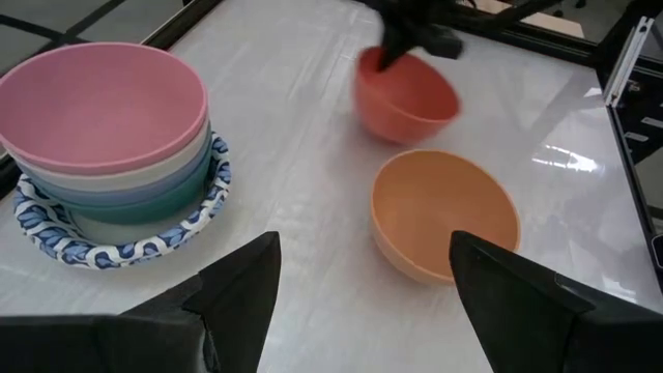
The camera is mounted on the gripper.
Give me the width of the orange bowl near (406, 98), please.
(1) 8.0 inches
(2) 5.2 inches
2
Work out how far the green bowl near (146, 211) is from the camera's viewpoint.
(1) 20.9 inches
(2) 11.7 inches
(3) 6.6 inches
2
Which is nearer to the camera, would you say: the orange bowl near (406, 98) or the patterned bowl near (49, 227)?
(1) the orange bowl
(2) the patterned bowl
2
